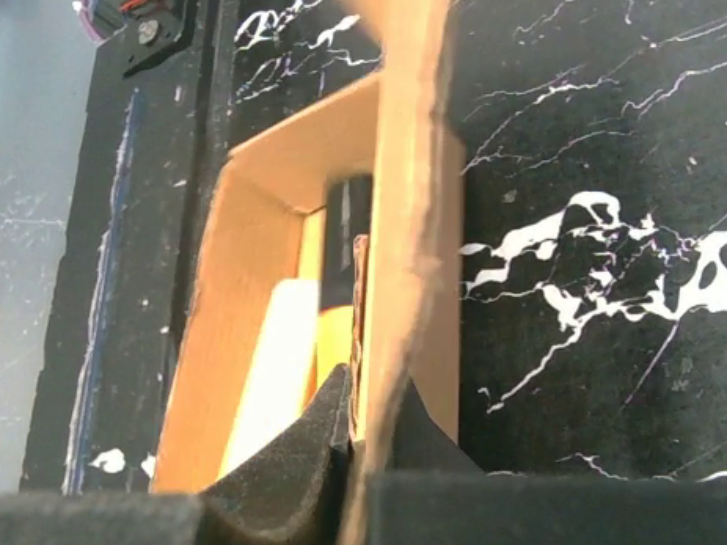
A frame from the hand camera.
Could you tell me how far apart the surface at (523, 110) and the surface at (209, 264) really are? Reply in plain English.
The surface at (523, 110) and the surface at (209, 264) sit about 0.146 m from each other.
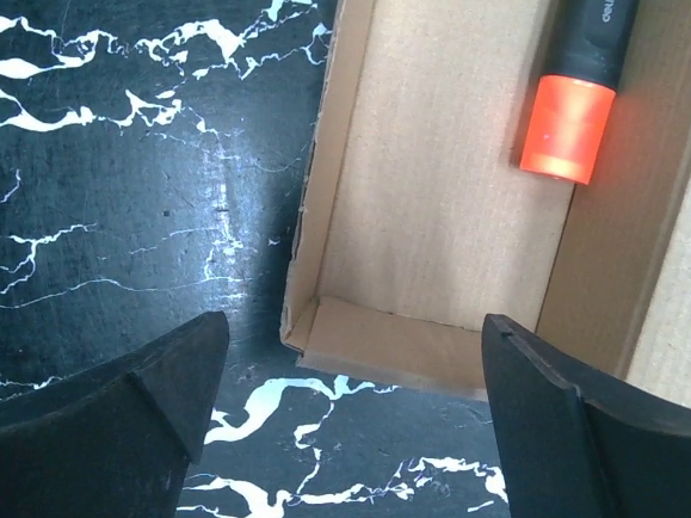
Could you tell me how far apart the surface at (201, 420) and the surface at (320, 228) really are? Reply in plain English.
The surface at (201, 420) and the surface at (320, 228) sit about 0.080 m from each other.
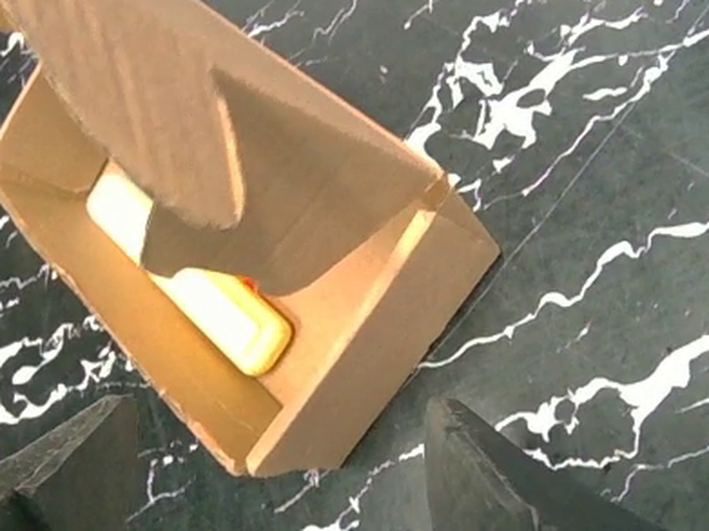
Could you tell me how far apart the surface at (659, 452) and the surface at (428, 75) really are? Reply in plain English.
The surface at (659, 452) and the surface at (428, 75) sit about 0.145 m from each other.
